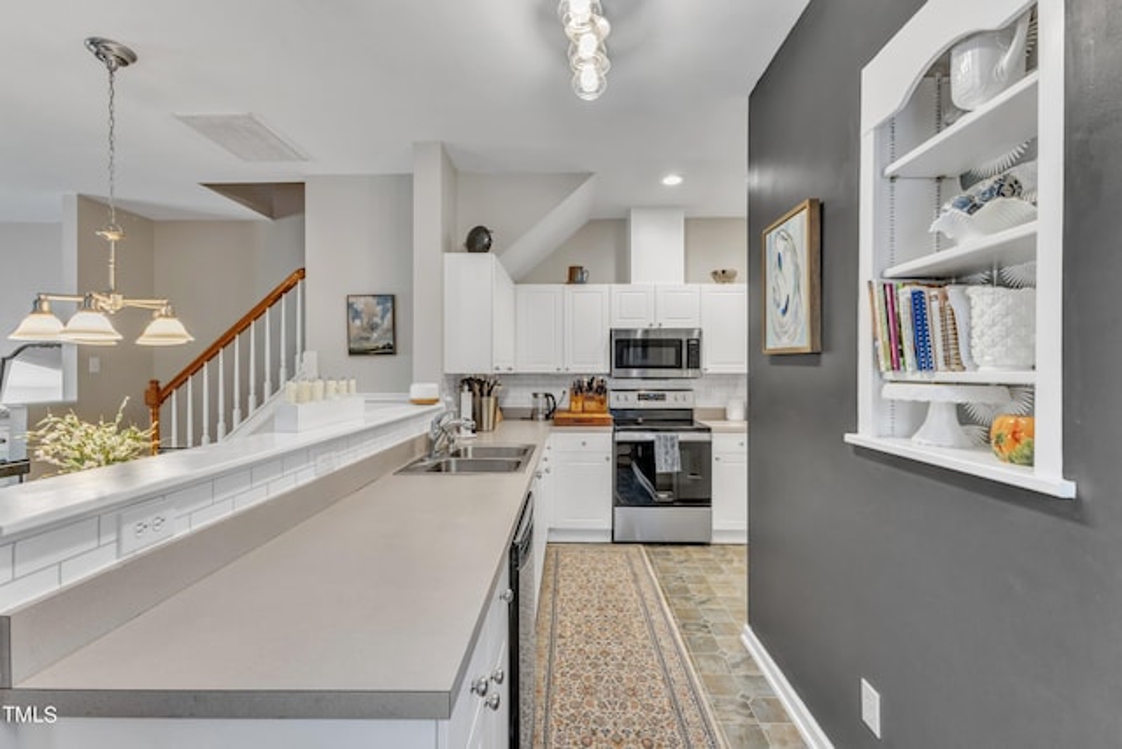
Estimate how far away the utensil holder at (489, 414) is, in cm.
387.0
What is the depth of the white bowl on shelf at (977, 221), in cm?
113.9
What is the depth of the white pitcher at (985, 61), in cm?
113.7
